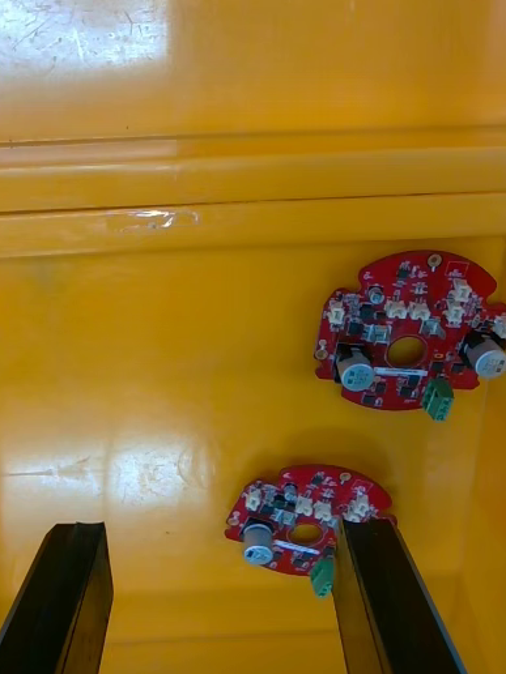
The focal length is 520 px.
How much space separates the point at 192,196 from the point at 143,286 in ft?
0.278

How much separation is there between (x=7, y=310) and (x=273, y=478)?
16.7cm

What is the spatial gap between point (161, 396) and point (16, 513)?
11.4 cm

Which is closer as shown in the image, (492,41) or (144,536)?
(492,41)

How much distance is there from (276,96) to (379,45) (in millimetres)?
48

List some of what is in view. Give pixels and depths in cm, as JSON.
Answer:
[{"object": "tray", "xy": [174, 387], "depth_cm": 26.6}]

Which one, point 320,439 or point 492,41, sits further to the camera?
point 320,439

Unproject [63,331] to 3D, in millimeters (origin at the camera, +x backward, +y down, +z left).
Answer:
(-249, -3, 93)

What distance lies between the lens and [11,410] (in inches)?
10.41

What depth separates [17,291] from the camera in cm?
23.9

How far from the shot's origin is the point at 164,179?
0.542 ft

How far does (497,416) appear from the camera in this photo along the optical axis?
27.7cm

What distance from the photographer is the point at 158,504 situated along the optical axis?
29.6 cm

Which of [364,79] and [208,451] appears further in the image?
[208,451]

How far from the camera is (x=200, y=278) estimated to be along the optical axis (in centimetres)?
24.3

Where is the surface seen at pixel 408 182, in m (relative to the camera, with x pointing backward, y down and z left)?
(-0.171, -0.052, -0.052)

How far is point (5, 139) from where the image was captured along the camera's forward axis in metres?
0.212

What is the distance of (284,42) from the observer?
0.206m
